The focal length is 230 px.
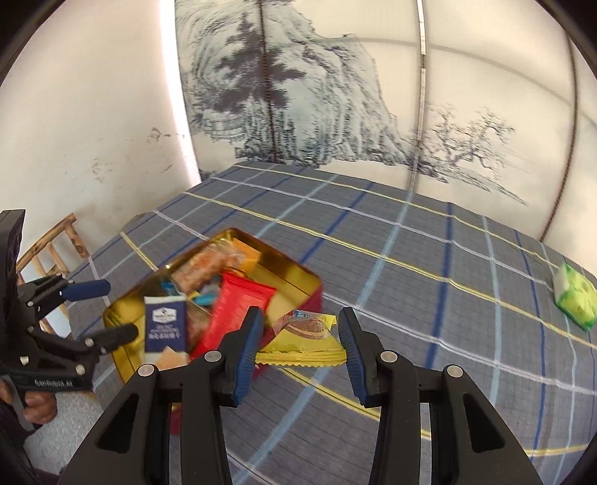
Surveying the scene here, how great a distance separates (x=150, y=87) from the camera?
26.69 inches

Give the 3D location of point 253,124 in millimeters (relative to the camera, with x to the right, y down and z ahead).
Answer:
(-171, -483, 753)

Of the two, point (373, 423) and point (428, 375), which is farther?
point (373, 423)

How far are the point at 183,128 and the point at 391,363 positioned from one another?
4.031ft

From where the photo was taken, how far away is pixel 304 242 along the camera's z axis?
379mm

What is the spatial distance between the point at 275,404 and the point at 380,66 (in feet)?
2.494

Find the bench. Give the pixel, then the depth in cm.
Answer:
(410, 283), 29.7 cm

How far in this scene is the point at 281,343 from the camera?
0.103m

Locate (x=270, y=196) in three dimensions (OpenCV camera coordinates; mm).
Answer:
(-68, -131, 516)

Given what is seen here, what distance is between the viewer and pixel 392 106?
51.7cm

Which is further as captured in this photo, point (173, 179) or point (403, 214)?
point (173, 179)

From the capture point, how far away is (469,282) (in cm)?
28.6

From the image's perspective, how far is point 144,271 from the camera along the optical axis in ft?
1.108

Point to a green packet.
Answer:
(574, 294)

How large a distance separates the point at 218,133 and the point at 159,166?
36.7 centimetres

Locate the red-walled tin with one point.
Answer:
[309,294]

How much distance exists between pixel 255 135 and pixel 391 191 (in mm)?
560

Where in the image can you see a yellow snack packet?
(303,337)

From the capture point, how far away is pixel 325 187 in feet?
1.779

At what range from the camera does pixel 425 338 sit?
22.9 cm

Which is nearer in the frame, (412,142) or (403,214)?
(403,214)
